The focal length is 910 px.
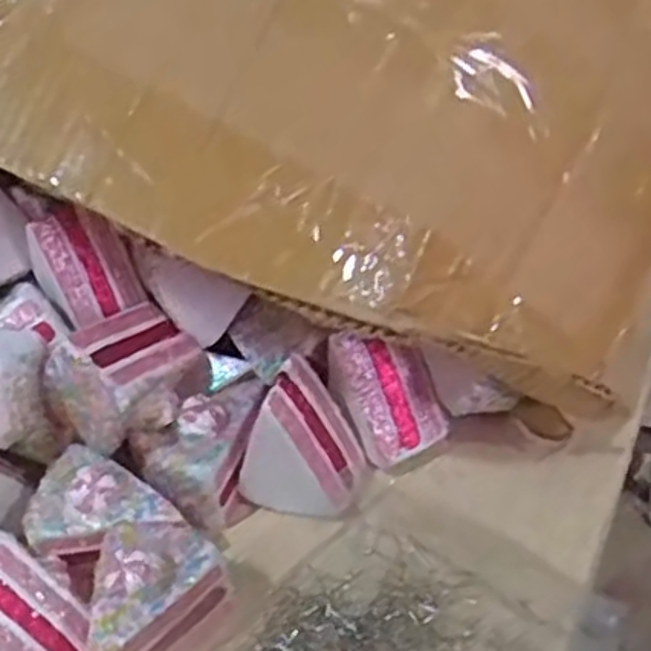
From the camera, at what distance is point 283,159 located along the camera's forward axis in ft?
1.498

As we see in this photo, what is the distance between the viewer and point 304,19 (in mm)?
464

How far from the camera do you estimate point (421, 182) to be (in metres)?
0.453

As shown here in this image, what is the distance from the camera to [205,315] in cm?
55.4

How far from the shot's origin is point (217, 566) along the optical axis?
0.459 m

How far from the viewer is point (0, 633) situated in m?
0.448

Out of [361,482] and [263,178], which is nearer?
[263,178]

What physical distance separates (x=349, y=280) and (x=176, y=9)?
6.50 inches

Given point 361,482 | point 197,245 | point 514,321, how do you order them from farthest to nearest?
point 361,482, point 514,321, point 197,245

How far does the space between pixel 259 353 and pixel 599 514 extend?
0.223 m

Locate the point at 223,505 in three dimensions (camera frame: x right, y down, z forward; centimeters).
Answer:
(-6.3, 11.1, 55.3)

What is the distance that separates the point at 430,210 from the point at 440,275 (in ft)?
0.119

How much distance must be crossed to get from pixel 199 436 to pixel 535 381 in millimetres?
197

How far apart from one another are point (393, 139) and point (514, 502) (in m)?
0.232

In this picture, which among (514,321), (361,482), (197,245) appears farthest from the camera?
(361,482)

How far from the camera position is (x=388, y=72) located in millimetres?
457

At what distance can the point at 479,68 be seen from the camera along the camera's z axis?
1.522 ft

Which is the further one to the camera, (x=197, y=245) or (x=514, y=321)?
(x=514, y=321)

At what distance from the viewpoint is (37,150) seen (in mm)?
461

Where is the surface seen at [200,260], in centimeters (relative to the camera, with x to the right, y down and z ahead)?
(-5.9, -3.0, 43.3)

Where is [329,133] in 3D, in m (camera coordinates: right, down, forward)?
(0.002, -0.091, 0.456)

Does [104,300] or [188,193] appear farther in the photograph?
[104,300]

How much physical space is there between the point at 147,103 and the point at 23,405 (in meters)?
0.177
